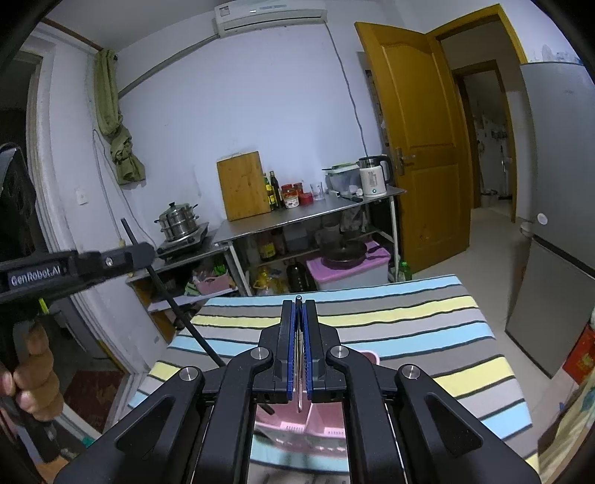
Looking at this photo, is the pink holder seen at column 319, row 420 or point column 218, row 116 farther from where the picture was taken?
point column 218, row 116
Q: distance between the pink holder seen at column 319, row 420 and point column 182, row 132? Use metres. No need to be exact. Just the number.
1.8
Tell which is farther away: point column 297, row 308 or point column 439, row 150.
point column 439, row 150
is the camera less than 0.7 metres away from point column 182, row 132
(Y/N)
N
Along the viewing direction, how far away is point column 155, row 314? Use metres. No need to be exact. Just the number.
1.3
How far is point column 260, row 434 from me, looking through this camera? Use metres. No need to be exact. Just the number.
0.3
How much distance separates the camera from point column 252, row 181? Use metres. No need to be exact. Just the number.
1.5
